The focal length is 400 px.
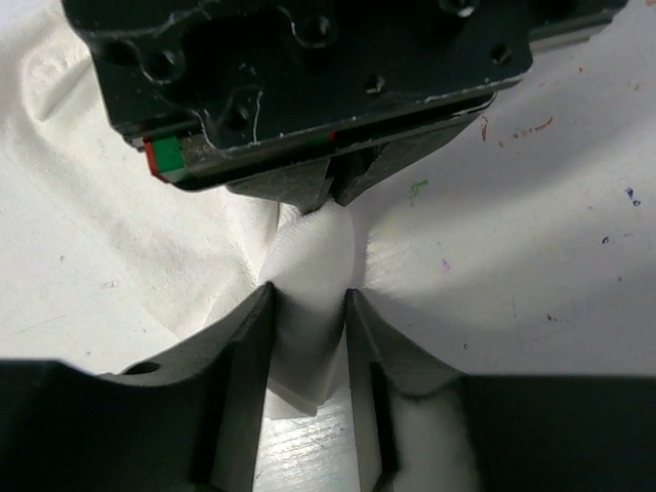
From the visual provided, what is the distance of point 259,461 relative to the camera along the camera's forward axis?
163 millimetres

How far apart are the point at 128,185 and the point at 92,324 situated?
0.069 meters

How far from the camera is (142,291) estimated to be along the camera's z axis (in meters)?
0.182

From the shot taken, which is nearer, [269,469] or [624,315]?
[624,315]

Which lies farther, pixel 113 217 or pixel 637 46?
pixel 113 217

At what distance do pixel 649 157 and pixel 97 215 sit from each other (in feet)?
0.730

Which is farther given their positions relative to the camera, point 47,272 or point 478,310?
point 47,272

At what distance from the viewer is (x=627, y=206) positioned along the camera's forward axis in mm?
129

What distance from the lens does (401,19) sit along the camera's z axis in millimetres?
58

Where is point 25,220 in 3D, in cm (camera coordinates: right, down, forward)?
(-15.4, -1.4, 20.3)

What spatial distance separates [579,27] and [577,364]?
4.31 inches

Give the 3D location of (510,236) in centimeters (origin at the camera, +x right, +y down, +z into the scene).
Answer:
(6.4, -0.4, 13.9)

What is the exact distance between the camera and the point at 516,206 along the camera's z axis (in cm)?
13.9

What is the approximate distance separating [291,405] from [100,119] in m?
0.159

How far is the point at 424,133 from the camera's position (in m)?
0.077

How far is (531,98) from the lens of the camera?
0.138 meters

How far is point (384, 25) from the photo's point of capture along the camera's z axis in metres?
0.058
